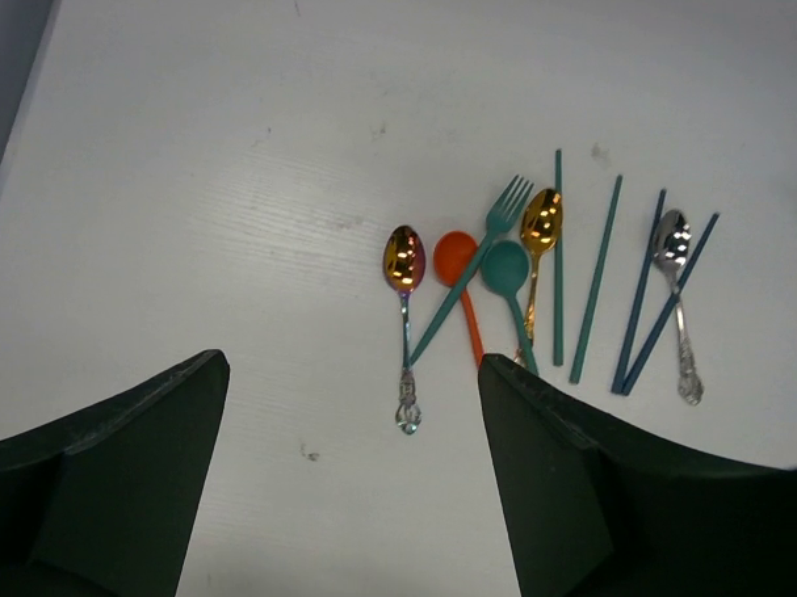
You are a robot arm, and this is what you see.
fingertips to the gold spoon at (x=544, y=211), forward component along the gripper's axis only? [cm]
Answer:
about 24.2 centimeters
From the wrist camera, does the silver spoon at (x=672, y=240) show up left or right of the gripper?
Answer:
right
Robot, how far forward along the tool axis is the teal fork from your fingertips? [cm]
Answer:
about 25.3 centimeters
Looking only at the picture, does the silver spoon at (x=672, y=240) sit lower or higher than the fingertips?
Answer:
higher
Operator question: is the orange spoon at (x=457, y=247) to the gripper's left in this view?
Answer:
no
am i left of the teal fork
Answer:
yes
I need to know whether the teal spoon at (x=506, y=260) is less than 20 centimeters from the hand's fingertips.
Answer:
no
